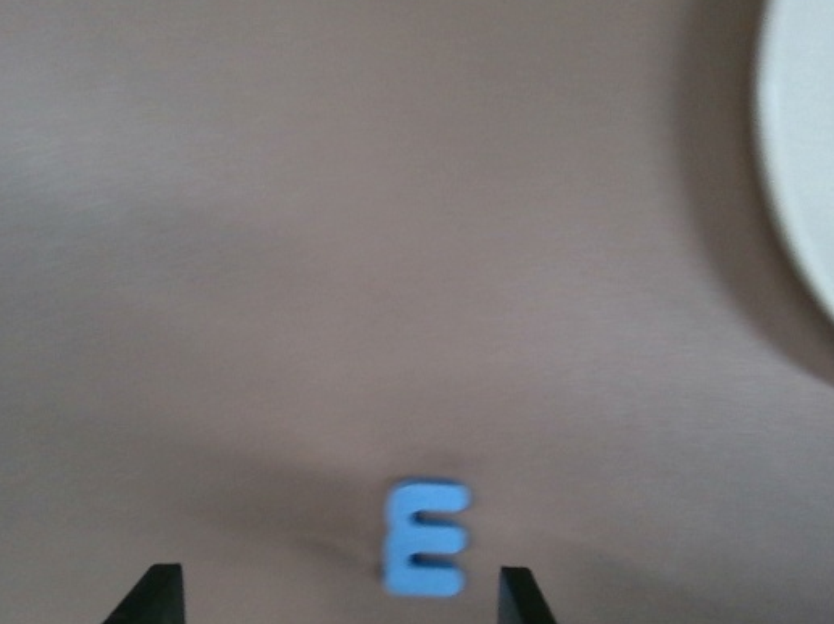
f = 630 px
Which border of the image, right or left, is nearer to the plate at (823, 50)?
right
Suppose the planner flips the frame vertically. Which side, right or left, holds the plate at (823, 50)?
right
